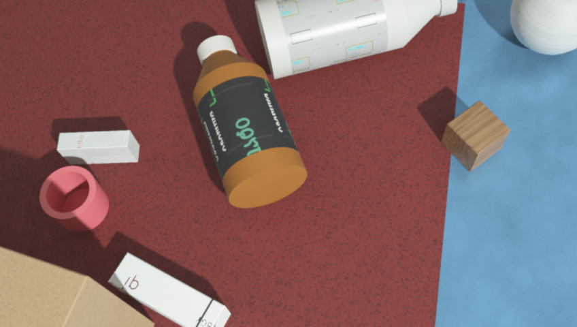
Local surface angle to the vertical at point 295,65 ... 3 degrees
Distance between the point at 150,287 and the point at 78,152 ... 0.129 meters
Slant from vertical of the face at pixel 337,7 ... 75 degrees
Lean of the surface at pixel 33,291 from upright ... 90 degrees
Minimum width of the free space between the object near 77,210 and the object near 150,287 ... 0.045 meters
